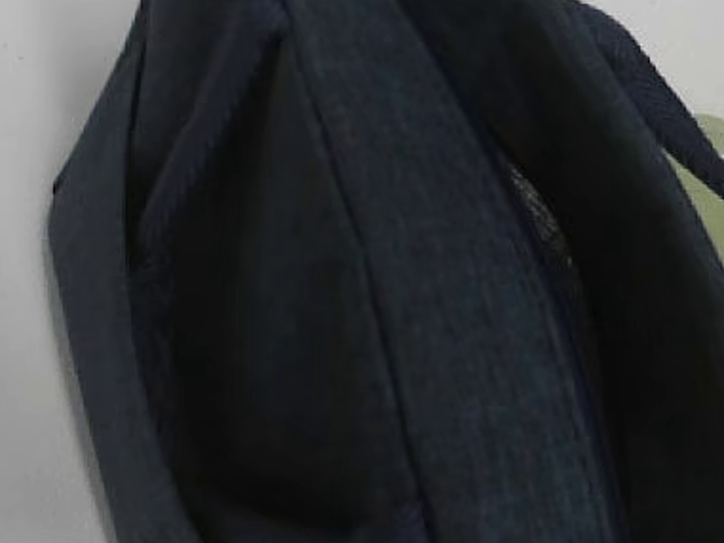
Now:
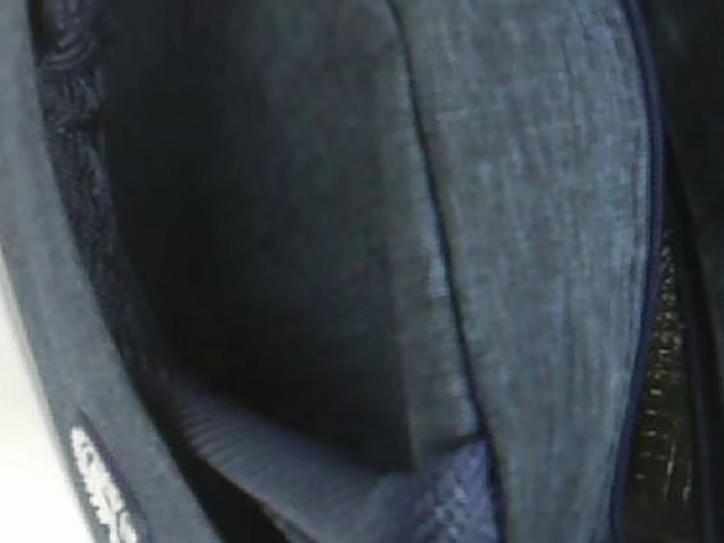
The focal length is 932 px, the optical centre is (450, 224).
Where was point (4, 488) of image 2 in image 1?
out of view
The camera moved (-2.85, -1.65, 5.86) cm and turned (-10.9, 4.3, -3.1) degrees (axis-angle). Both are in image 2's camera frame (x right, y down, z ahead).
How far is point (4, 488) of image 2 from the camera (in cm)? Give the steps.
Match in image 1: out of view, so can't triangulate
Depth by eye ≈ 27.3 cm
